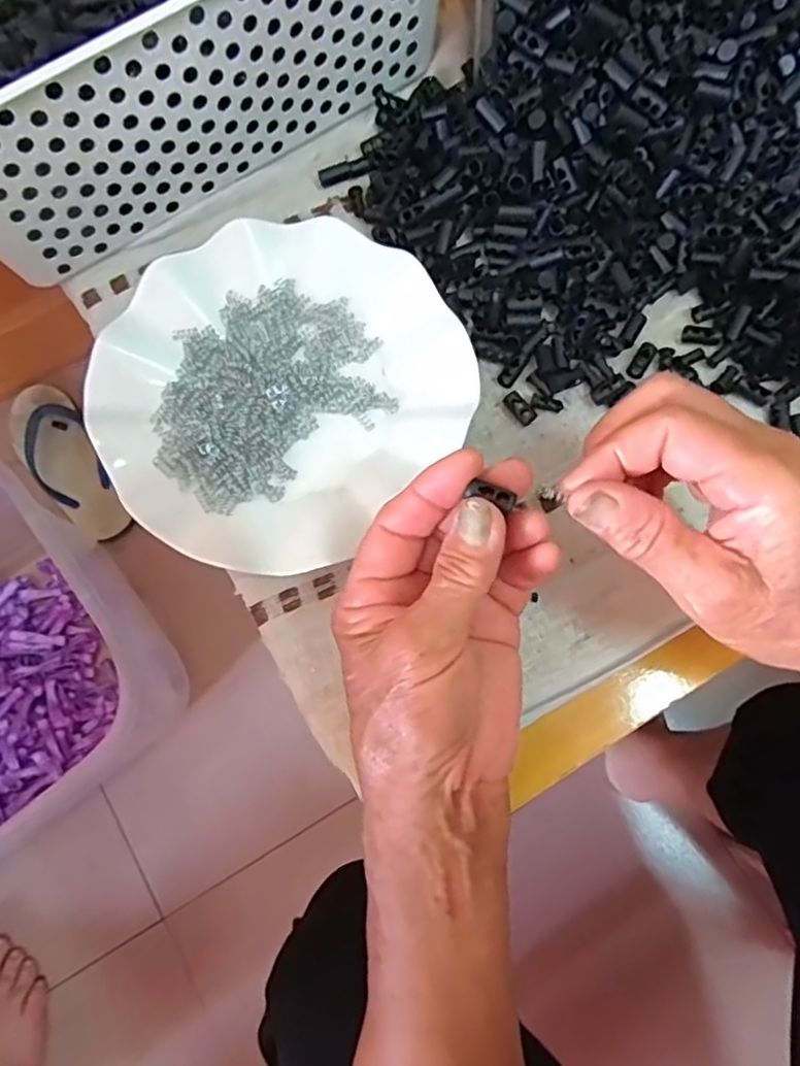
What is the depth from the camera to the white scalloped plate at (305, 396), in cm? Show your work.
Edge pixels: (84, 396), (480, 396)
True span across the line of sight ≈ 20.2 cm
Apparent span = 480 − 84 = 396 px
Focal length ≈ 650 px
Depth = focal length × true span / apparent span = 650 × 20.2 / 396 = 33.2 cm
